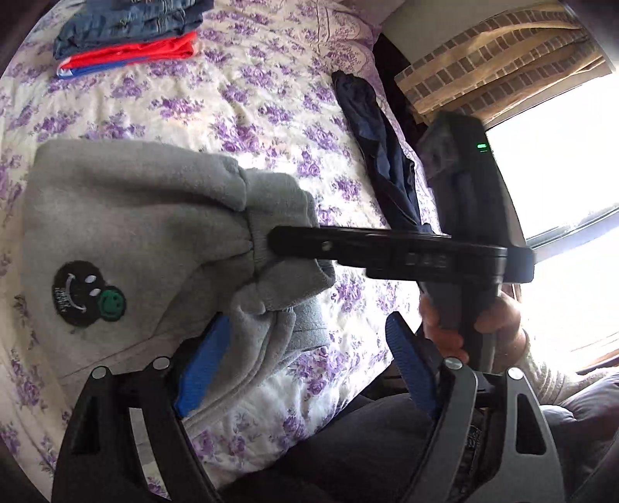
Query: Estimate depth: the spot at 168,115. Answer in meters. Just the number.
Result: 0.206
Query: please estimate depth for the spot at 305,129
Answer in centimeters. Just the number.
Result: 35.2
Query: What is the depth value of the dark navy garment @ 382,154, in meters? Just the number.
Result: 0.408
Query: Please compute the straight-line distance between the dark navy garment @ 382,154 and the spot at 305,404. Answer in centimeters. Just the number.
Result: 42.4
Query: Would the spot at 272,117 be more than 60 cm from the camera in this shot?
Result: no
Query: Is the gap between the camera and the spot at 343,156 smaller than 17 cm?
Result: no
